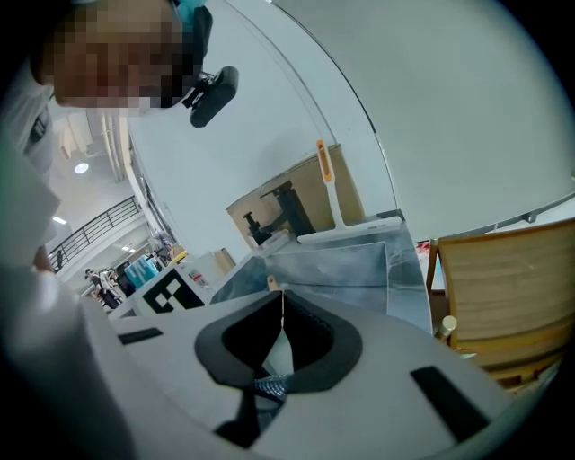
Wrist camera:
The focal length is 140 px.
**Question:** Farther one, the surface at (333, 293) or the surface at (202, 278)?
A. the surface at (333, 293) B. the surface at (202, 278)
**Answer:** B. the surface at (202, 278)

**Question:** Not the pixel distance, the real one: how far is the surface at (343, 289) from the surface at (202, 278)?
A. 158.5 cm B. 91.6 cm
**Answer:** B. 91.6 cm

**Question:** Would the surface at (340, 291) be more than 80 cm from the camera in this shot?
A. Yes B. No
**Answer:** B. No

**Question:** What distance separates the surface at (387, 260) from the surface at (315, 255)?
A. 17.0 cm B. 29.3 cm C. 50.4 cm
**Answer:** A. 17.0 cm

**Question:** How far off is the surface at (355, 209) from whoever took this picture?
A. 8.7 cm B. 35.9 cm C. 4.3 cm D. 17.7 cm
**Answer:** B. 35.9 cm

